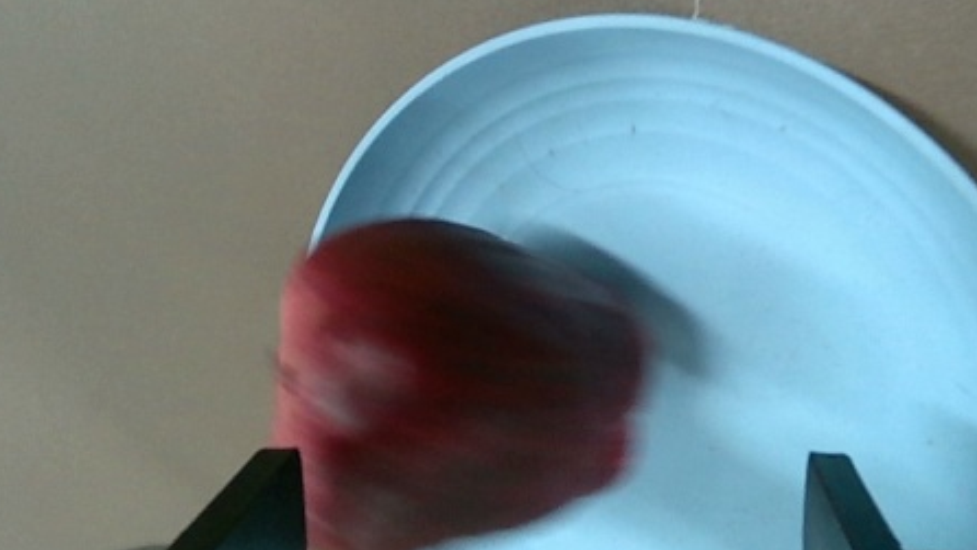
> Gripper aimed at the light blue plate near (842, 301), within 2 inches?
no
> Tell me the horizontal and vertical moves to align the end effector with the dark red apple. (Unit: inches) Just the number. Positive means left and down.
(0.7, -1.0)
> Forward gap along the gripper's pointing direction between gripper tips and the light blue plate (inches)? Just the number.
1.1
